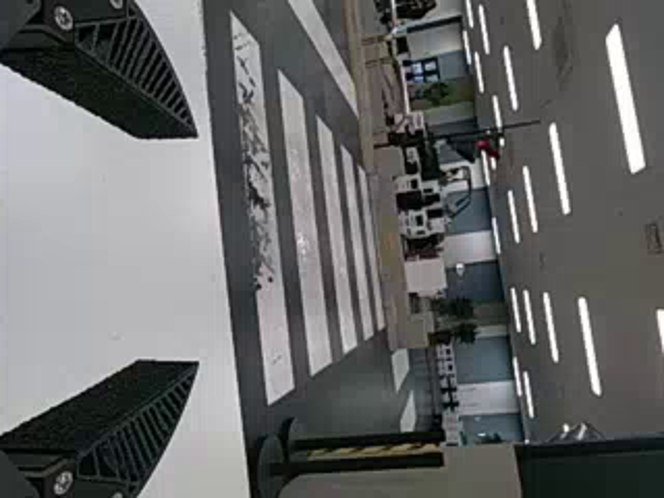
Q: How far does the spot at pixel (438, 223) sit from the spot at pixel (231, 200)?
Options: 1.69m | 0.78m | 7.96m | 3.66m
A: 7.96m
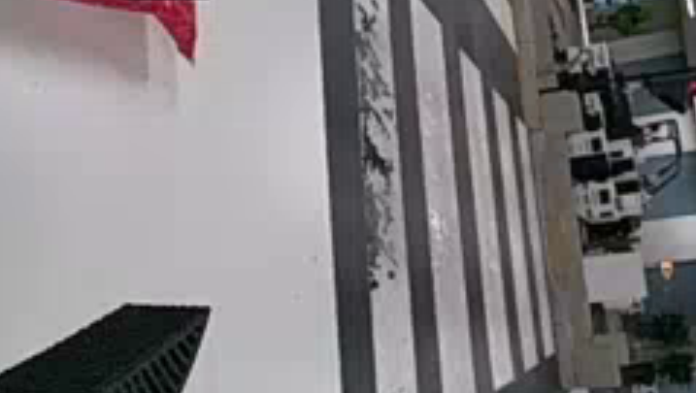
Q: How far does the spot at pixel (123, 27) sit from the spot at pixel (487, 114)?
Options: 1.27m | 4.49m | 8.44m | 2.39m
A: 4.49m
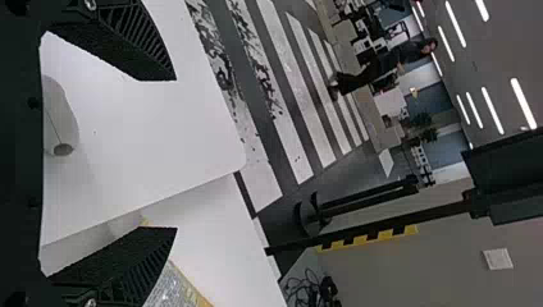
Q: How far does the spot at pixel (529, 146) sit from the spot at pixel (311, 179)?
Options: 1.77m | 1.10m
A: 1.77m
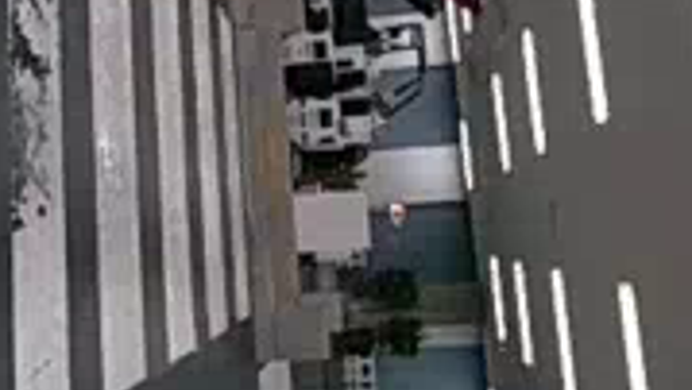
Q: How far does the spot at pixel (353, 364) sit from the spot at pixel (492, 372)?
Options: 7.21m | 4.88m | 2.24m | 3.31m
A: 2.24m
